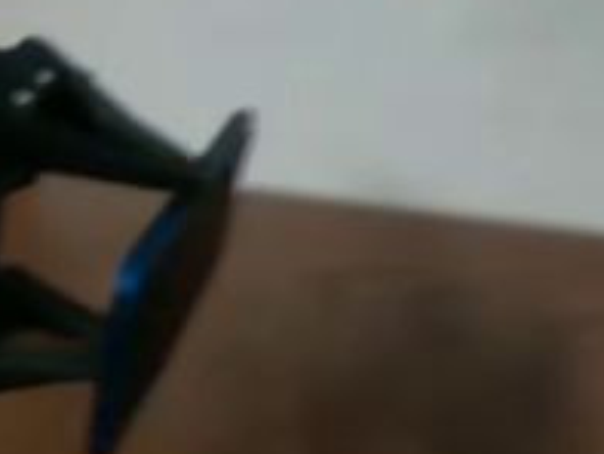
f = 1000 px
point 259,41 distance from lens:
79.9 centimetres
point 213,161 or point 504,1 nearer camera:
point 213,161
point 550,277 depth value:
63.3 centimetres
